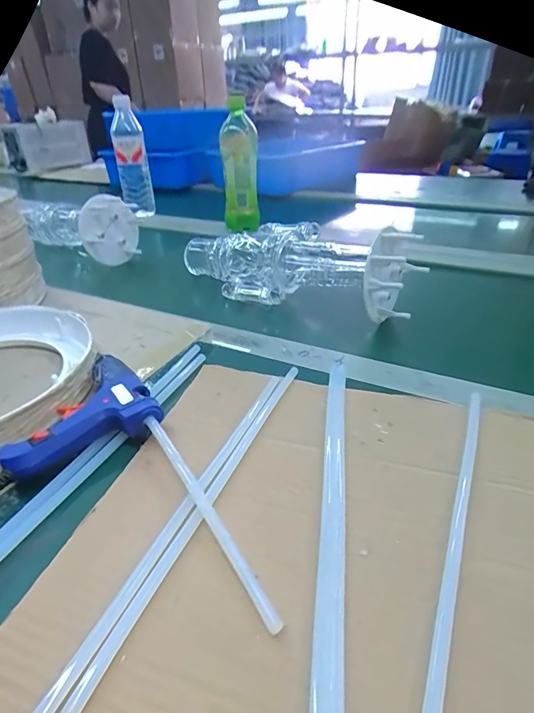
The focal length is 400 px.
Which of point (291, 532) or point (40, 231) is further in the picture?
point (40, 231)

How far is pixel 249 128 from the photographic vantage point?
2.420 ft

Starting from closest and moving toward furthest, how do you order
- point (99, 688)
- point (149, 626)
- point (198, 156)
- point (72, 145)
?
point (99, 688), point (149, 626), point (198, 156), point (72, 145)

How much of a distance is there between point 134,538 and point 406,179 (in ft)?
4.28

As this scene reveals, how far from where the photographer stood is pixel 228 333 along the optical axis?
1.496 ft

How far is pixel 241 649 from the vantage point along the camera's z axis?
7.46 inches

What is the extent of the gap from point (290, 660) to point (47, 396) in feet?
0.80

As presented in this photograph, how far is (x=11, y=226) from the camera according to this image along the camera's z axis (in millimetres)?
476

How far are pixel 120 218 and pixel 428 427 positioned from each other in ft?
1.94

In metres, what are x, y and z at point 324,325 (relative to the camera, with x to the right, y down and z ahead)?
(0.082, -0.044, 0.578)

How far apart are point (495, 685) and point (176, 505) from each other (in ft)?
0.59

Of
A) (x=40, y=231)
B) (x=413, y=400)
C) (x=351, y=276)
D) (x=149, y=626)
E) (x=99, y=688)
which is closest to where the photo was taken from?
(x=99, y=688)

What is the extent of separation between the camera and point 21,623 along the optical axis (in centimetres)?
20.2

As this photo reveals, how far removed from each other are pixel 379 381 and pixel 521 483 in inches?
5.26

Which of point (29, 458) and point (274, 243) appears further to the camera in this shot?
point (274, 243)

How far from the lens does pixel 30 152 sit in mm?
1595

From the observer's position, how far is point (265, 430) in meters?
0.31

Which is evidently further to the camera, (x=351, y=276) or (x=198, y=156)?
(x=198, y=156)

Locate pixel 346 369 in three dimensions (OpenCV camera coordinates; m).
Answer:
(0.074, 0.012, 0.377)

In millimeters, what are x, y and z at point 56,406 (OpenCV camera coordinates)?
(-167, 39, 321)

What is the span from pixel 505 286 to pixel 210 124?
930 millimetres

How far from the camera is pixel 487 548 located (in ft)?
0.73

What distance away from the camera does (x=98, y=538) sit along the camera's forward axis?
241 mm
